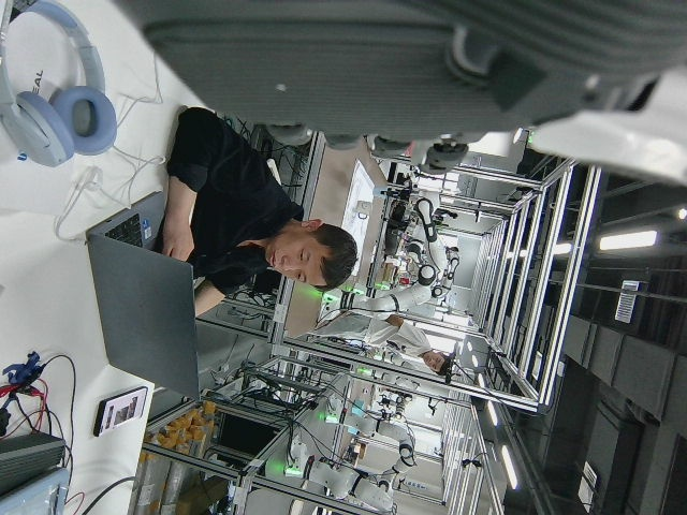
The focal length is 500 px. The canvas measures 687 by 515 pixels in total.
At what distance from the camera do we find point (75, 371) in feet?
3.09

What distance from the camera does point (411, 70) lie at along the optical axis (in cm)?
8.9

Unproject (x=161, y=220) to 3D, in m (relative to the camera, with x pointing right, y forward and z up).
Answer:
(-0.391, 1.056, 0.074)

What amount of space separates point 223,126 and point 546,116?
1.05m

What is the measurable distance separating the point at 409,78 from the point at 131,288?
0.92 m

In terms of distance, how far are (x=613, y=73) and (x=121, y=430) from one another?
1.23 metres

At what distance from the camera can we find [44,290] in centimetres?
85.0

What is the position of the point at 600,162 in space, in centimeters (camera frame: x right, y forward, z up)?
(5.5, 10.8, 2.0)

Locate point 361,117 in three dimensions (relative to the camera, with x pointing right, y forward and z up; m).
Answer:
(0.003, 0.105, 0.029)

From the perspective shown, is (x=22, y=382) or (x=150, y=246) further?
(x=150, y=246)

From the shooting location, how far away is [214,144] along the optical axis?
1.04 metres

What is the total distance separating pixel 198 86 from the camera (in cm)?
10.0

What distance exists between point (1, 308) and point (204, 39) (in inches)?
34.87

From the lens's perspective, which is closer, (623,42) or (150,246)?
(623,42)

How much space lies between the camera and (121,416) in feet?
3.54

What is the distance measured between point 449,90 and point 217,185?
109.2cm

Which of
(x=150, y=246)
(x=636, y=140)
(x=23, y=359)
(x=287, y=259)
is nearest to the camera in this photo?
(x=636, y=140)

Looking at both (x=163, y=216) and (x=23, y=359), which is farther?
(x=163, y=216)

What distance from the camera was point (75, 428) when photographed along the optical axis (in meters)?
0.97

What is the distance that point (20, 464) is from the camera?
82.9 cm

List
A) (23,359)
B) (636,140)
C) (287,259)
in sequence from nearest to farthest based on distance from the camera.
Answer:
(636,140), (23,359), (287,259)

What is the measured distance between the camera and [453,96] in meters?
0.10

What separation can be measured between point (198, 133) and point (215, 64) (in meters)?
1.00
